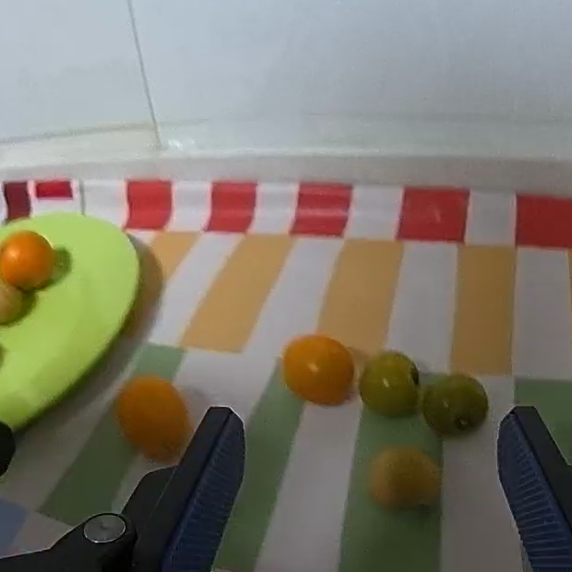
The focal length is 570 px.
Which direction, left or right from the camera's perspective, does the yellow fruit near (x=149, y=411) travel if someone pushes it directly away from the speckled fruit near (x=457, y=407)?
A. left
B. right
A. left

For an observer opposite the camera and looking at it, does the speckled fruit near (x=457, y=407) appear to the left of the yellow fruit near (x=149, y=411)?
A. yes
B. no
A. yes

